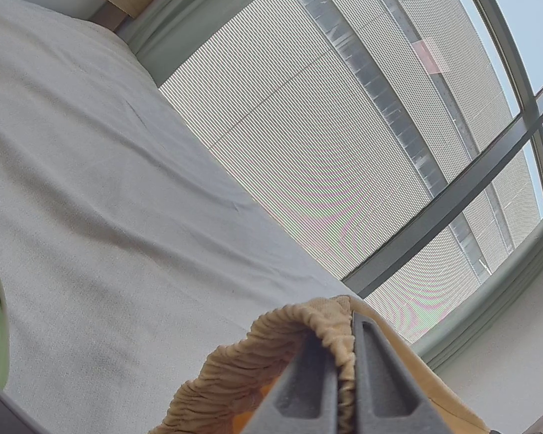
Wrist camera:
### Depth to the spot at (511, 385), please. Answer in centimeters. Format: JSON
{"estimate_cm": 109.1}

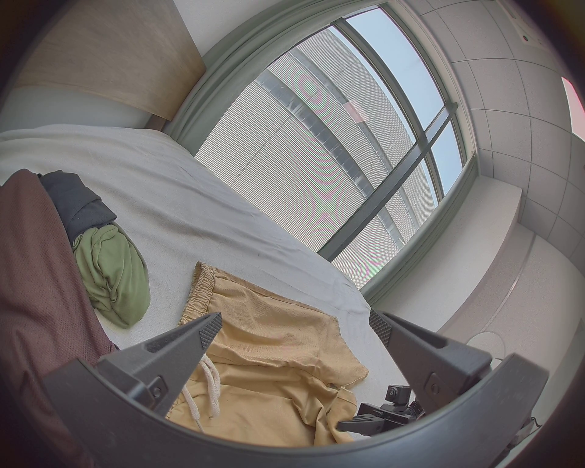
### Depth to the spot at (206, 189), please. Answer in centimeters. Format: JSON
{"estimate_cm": 59.9}

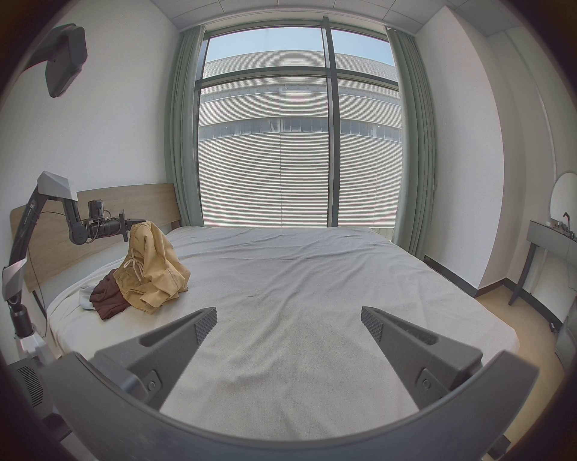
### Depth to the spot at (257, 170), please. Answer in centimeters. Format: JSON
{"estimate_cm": 149.4}

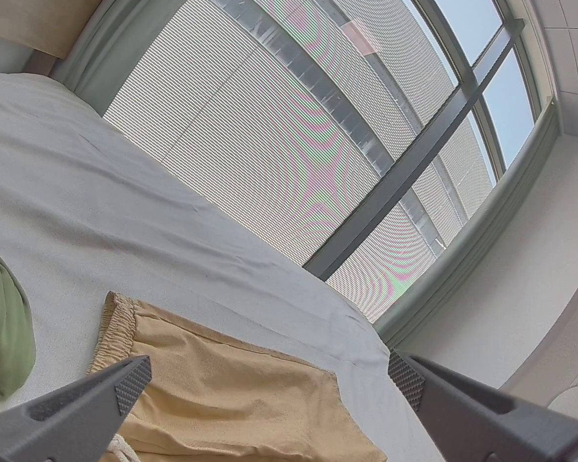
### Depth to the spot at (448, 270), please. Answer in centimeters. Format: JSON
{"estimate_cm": 172.7}

